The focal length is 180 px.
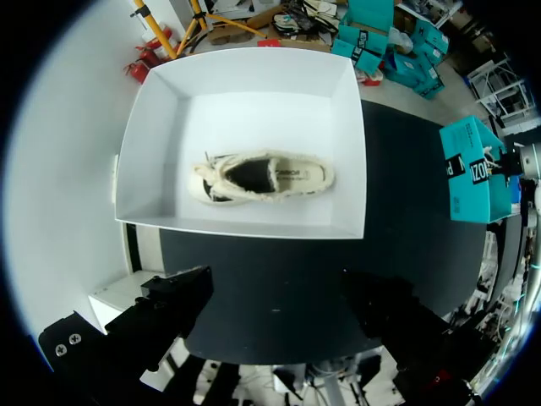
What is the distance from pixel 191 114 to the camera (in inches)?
13.31

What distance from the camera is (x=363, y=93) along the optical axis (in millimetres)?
1056

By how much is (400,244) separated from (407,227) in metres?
0.04

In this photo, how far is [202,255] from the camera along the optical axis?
1.128 ft

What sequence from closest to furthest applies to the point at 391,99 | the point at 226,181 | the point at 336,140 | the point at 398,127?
the point at 226,181 → the point at 336,140 → the point at 398,127 → the point at 391,99

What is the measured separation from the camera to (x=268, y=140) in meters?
0.34

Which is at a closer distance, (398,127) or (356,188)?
(356,188)

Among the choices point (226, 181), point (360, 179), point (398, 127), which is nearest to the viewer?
point (360, 179)

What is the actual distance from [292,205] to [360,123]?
19.5 centimetres

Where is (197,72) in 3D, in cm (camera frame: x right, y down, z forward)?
(-15.6, -26.9, 25.3)

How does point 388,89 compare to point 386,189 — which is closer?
point 386,189

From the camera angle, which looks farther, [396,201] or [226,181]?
[396,201]

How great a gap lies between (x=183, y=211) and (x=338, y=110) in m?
0.38

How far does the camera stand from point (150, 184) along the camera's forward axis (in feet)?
0.98

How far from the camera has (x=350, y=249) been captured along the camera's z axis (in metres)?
0.35

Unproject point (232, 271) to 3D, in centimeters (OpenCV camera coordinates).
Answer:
(-9.0, 13.1, 34.5)

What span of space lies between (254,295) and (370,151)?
0.40 meters

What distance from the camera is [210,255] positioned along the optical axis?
34.4cm

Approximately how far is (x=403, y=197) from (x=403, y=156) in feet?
0.34

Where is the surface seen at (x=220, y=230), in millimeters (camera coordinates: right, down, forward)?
(-76, 30, 233)

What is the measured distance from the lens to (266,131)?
0.34 metres

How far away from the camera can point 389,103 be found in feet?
3.44

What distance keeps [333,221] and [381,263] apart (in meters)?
0.17
